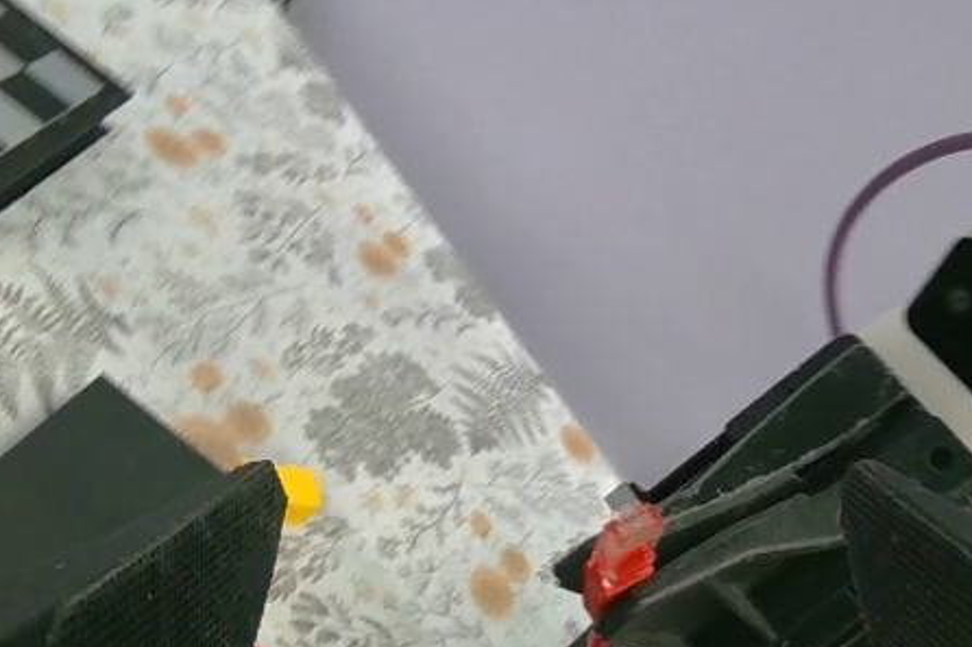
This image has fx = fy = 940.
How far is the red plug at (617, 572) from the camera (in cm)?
21.6
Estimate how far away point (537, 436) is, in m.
0.807
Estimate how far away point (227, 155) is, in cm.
73.6
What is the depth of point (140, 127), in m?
0.685
